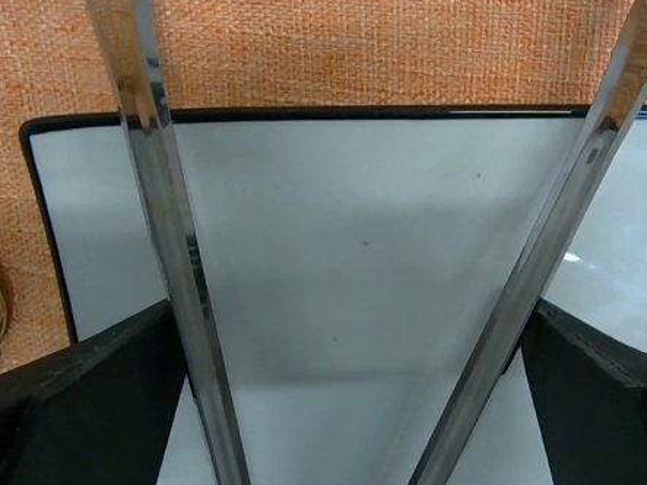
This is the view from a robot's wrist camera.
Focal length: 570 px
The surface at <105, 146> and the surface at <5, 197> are 4.9 cm apart.
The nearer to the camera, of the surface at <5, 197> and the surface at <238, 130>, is the surface at <238, 130>.
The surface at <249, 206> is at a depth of 15.1 cm.
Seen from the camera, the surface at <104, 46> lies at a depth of 15.2 cm.
